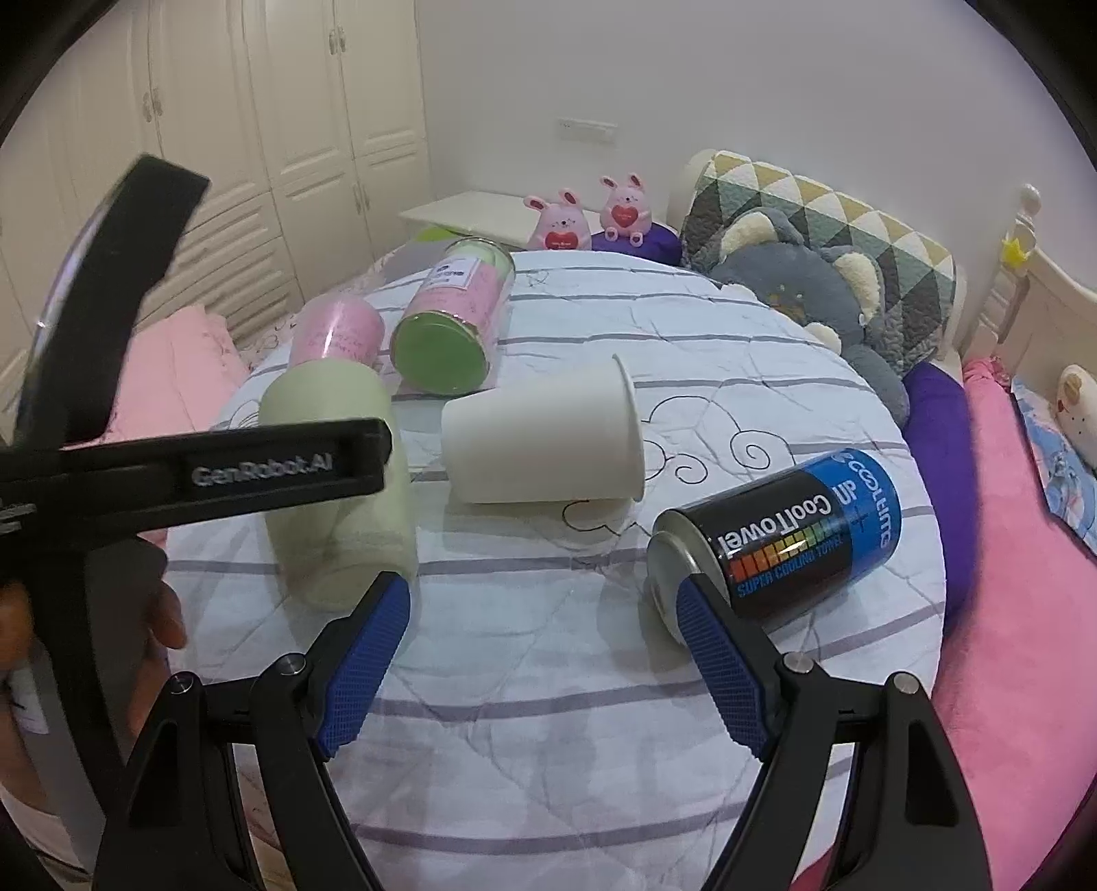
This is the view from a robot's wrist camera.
Camera distance of the can seen at x=779, y=543? I need it in inches. 5.2 inches.
Hey, how wide's the white paper cup seen at x=554, y=437? I need it in inches. 2.3 inches.
The pink-labelled canister seen at x=447, y=332 is how far from the camera? I need it in inches. 9.5 inches.
I'd like the real length of the white paper cup seen at x=554, y=437, please. I need it in inches. 3.4 inches.
